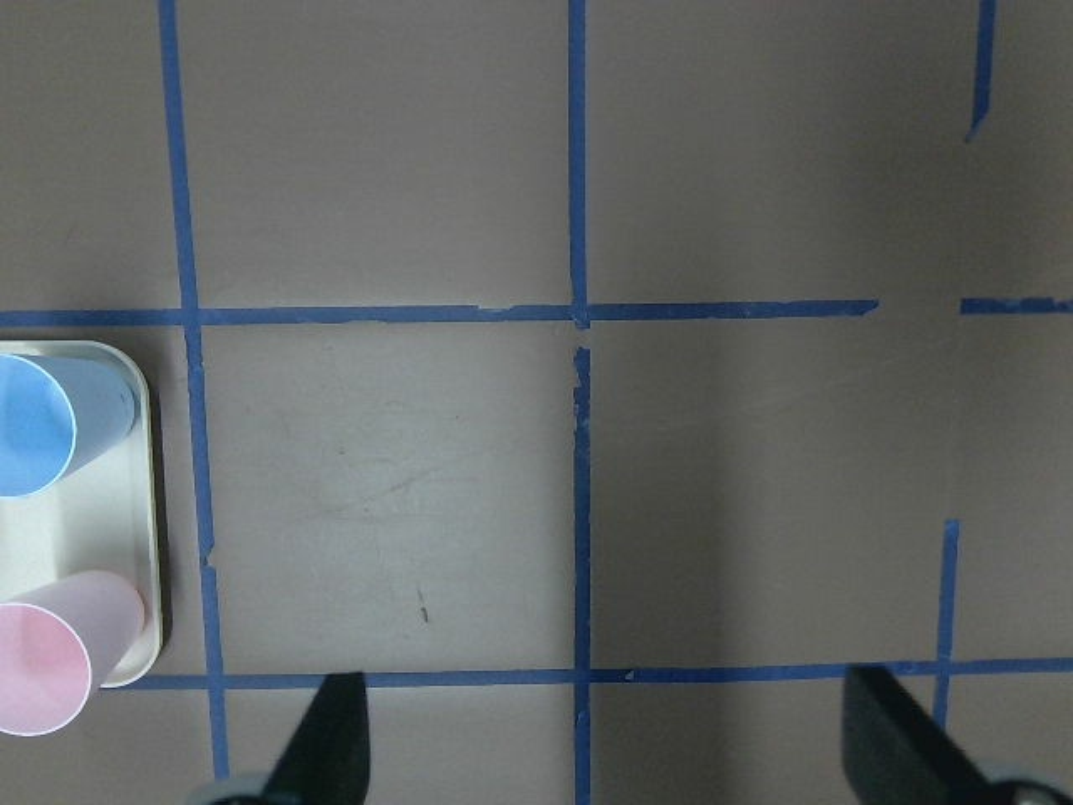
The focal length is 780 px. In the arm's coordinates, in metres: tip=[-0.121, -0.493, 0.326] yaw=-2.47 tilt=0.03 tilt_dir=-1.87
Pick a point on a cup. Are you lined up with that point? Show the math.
Cup: pixel (57, 671)
Going straight down, the gripper lands at: (553, 445)
Gap right in the picture ≈ -0.302 m
Gap up in the picture ≈ -0.126 m
Picture right, in the arm's axes = (cos(yaw), sin(yaw)) = (cos(-2.47), sin(-2.47)) = (-0.783, -0.622)
Picture up, in the arm's axes = (-sin(yaw), cos(yaw)) = (0.622, -0.783)
Move = gap right × picture right + gap up × picture up = -0.302 × (-0.783, -0.622) + (-0.126) × (0.622, -0.783) = (0.158, 0.287) m
Goal = tip + move = (-0.121, -0.493) + (0.158, 0.287) = (0.037, -0.206) m
Length of the move = √(0.158² + 0.287²) = 0.328 m
Lined up (within 0.02 m)? 0.328 ≥ 0.02, so no
